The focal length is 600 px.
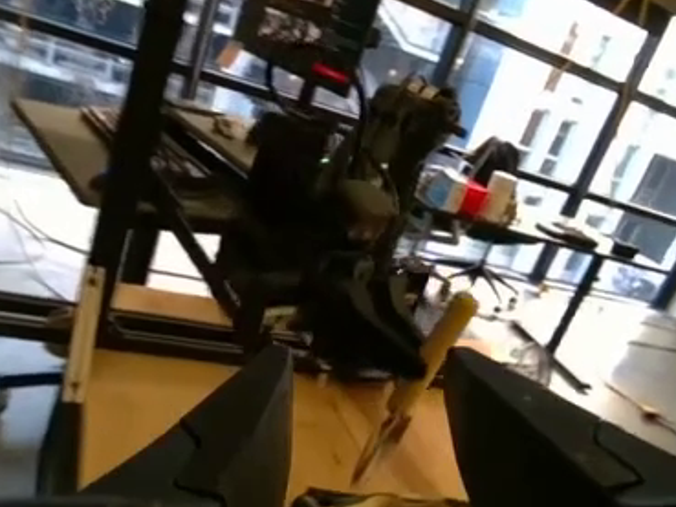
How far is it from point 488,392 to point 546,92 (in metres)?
4.62

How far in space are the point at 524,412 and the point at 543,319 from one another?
4237mm

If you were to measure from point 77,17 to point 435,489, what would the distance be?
3.30m

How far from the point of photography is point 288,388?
0.313ft

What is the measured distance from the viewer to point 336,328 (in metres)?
0.40

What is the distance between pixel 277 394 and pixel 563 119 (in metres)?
4.76

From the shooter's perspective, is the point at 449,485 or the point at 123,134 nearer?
the point at 123,134

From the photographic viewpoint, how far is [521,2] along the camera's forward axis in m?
3.99

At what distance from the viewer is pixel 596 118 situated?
14.787 ft

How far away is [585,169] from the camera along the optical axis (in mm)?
4643

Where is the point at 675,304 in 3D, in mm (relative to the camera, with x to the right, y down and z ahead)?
(2998, 459, 5341)

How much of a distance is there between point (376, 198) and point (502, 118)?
4.12m

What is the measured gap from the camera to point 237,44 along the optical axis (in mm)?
1585

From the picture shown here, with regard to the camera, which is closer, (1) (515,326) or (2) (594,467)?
(2) (594,467)

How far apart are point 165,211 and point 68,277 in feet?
6.62

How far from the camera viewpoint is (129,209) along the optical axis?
65.4 centimetres

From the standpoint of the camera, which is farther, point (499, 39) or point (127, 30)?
point (499, 39)

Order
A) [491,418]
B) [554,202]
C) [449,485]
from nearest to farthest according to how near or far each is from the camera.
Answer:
[491,418] < [449,485] < [554,202]

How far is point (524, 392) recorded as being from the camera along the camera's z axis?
0.277 feet

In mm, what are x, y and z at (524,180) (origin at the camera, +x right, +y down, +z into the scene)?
(1404, -550, 4530)

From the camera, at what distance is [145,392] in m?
0.67

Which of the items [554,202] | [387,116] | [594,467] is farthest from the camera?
[554,202]

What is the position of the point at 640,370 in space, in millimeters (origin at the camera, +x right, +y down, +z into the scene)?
(1939, 755, 3842)
